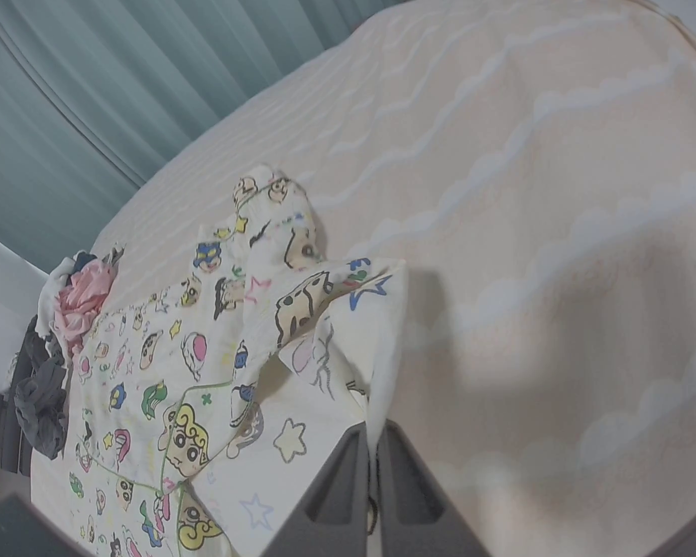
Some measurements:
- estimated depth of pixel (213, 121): 1128 mm
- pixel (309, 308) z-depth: 123 mm
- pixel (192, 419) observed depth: 145 mm
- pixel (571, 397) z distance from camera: 73 mm
